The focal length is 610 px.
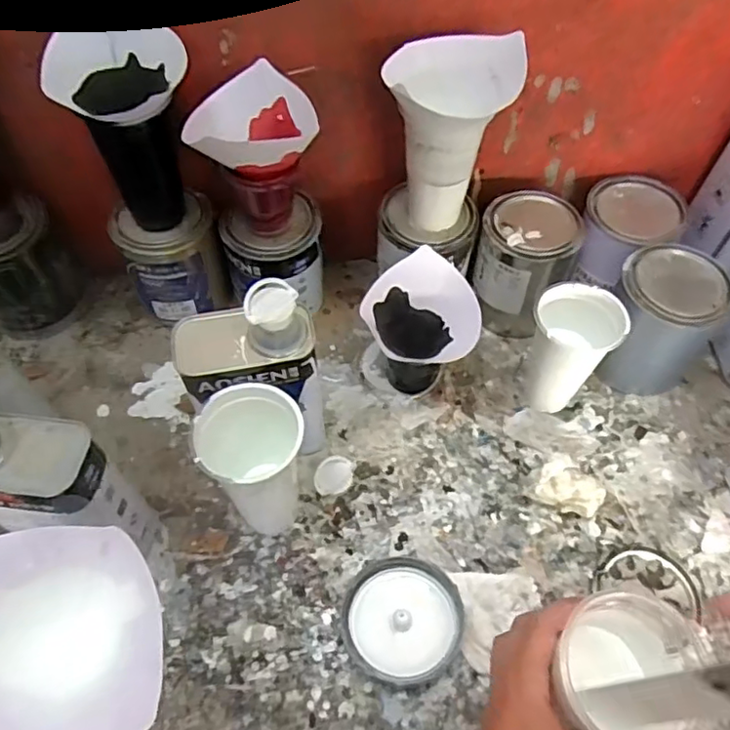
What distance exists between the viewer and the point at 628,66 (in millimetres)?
592

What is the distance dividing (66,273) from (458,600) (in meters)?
0.549

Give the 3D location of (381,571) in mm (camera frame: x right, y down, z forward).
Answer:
(15, 188, 559)

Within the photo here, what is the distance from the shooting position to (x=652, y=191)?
2.247 ft

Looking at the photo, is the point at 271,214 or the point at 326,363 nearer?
the point at 271,214

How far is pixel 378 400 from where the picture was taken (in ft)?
2.212

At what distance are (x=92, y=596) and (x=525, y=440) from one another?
448 mm

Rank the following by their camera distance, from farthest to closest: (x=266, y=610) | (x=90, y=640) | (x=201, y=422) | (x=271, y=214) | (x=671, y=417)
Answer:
1. (x=671, y=417)
2. (x=271, y=214)
3. (x=266, y=610)
4. (x=201, y=422)
5. (x=90, y=640)

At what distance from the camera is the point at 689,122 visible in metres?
0.645

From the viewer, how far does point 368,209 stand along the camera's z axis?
27.94 inches

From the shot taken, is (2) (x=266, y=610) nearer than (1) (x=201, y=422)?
No

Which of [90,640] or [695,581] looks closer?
[90,640]

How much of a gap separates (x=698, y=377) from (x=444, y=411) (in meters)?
0.299

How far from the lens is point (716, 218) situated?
2.185ft

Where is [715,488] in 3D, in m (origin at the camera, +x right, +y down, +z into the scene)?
(0.358, 0.126, 0.625)

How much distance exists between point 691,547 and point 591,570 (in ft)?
0.336

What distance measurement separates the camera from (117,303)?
0.757 meters

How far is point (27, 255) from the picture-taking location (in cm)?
64.5

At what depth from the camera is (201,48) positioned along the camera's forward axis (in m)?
0.548

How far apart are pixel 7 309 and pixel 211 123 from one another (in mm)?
328

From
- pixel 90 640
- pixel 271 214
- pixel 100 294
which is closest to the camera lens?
pixel 90 640

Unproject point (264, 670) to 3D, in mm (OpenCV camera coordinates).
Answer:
(-86, 263, 526)

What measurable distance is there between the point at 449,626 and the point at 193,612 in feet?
0.758
